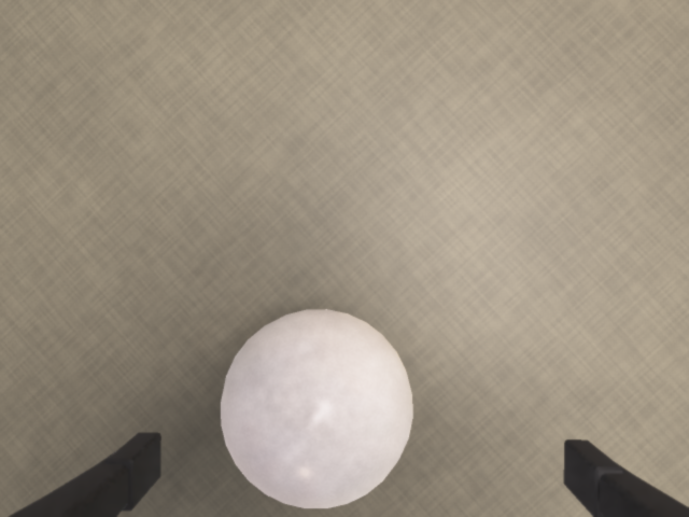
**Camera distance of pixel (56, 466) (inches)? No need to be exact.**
9

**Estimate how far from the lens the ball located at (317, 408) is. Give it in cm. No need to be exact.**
15

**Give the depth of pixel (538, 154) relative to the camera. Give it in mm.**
216

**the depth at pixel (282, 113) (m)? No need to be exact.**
0.22

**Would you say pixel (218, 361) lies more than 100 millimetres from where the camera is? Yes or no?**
yes

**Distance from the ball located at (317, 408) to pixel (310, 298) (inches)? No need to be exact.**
3

